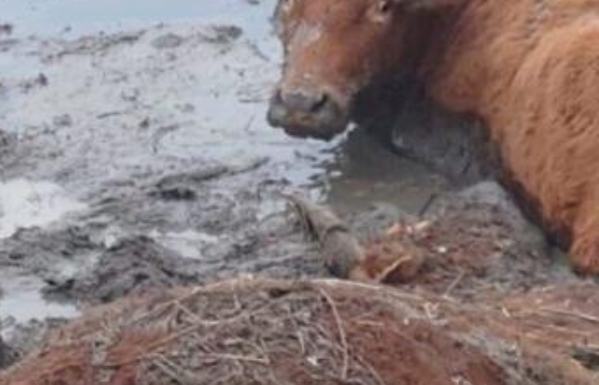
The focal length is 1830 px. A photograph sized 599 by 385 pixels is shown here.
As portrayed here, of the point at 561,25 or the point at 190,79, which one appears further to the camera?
the point at 190,79

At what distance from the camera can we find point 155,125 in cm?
1040

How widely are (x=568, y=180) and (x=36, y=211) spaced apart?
2980 mm

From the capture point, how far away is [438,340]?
16.9ft

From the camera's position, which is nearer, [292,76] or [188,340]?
[188,340]

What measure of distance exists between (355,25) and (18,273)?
6.78 feet

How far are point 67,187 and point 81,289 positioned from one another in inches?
57.6

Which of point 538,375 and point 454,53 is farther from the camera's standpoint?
point 454,53

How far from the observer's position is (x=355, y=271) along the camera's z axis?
23.8 ft

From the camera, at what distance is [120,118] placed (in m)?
10.5

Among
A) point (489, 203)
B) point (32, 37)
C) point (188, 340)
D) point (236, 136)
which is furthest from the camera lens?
point (32, 37)

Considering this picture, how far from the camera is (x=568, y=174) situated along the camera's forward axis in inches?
305

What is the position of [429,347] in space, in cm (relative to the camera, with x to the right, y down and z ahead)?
(36, 43, 511)

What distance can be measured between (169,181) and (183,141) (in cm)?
62

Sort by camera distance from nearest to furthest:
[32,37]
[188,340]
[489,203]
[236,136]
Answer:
1. [188,340]
2. [489,203]
3. [236,136]
4. [32,37]

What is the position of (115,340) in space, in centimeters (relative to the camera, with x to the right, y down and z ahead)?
(-52, 41, 516)

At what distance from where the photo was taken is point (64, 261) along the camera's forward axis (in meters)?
8.68

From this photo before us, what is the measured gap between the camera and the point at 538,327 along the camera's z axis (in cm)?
601

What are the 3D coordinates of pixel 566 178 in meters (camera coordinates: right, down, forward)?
(1.14, -0.06, 7.74)

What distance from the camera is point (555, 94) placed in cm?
800

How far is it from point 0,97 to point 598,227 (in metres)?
4.69

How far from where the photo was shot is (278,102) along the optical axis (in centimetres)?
897

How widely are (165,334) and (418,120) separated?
14.6 ft
